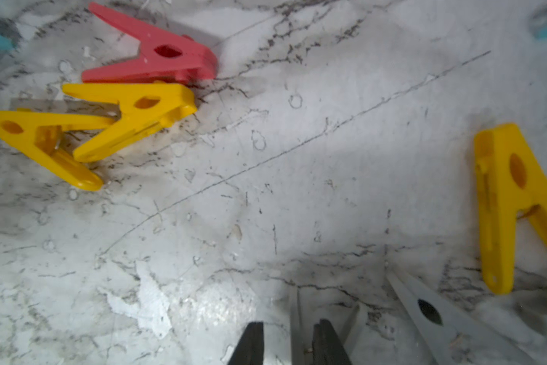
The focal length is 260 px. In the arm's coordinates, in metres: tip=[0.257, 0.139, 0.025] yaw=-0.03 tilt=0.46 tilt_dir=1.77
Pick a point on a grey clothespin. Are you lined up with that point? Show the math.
Grey clothespin: at (299, 323)
Going straight down, the gripper lands at: (293, 318)
Offset right in the image ≈ 0.002 m
Offset up in the image ≈ -0.002 m
Image right, in the arm's axes = (cos(yaw), sin(yaw)) = (cos(-0.03), sin(-0.03)) = (1.000, -0.030)
Image up, in the arm's axes = (-sin(yaw), cos(yaw)) = (0.030, 1.000)
Move = offset right · image right + offset up · image up = 0.002 · (1.000, -0.030) + (-0.002) · (0.030, 1.000) = (0.002, -0.002) m
Target = tip + move = (0.257, 0.139) + (0.002, -0.002) = (0.259, 0.137) m
Length of the move = √(0.002² + (-0.002)²) = 0.003 m
Lined up (within 0.02 m)? 0.003 < 0.02, so yes
